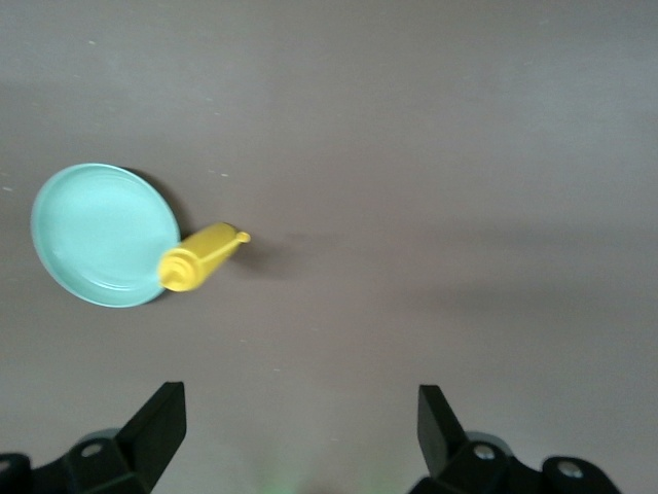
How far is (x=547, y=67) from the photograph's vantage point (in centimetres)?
47.6

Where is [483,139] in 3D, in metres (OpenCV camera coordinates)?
(0.192, -0.138, 0.501)

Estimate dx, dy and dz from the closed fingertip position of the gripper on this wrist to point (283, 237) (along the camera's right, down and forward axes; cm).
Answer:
(-5.5, -7.6, 38.0)

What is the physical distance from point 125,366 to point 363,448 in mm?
394

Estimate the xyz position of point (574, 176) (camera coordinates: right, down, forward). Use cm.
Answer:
(31.2, -9.3, 50.7)

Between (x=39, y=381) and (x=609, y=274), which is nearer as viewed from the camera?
(x=609, y=274)

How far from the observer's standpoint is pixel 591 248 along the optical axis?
1.742ft

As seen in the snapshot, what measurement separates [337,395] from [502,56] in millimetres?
515

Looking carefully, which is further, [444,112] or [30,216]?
[30,216]

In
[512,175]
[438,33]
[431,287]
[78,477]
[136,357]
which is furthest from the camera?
[136,357]

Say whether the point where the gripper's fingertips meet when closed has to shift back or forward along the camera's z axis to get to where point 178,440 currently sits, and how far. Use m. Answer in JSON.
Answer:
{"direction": "back", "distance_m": 0.021}

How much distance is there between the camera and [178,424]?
145 millimetres

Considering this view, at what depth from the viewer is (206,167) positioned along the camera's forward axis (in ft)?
1.721

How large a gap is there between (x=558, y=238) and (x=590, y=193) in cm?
6.8

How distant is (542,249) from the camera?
1.752ft

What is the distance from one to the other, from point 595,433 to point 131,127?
31.73 inches

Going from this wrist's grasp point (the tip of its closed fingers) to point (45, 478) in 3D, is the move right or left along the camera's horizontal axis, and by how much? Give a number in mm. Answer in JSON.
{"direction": "left", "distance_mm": 62}

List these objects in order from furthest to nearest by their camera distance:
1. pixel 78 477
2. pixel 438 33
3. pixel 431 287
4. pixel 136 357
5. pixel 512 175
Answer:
pixel 136 357, pixel 431 287, pixel 512 175, pixel 438 33, pixel 78 477

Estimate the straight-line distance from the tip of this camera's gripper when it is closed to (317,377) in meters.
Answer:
0.457

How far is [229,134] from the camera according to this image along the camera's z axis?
1.679 feet

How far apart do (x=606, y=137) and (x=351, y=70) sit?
330 millimetres

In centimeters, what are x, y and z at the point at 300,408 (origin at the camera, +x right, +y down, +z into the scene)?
(-4.8, 24.7, 61.7)

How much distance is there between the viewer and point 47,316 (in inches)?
23.41

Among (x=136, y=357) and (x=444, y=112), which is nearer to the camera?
(x=444, y=112)

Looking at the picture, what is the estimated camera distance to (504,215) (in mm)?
524

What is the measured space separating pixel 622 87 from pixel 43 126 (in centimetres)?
73.5

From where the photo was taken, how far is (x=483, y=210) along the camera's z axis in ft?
1.717
